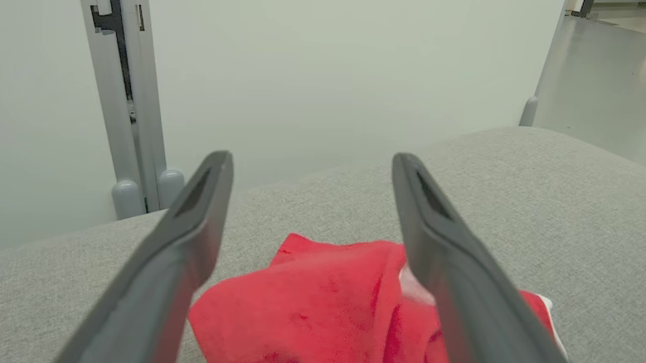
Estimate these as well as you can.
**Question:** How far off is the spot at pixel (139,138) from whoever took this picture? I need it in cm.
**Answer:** approx. 59.1 centimetres

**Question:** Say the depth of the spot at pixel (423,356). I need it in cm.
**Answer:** approx. 14.5 centimetres

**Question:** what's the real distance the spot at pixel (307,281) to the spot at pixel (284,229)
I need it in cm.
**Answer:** approx. 16.5 centimetres

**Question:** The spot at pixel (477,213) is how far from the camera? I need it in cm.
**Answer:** approx. 38.9 centimetres

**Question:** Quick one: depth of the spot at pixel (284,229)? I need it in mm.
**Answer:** approx. 345 millimetres

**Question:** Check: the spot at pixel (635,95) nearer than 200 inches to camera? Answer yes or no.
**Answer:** yes

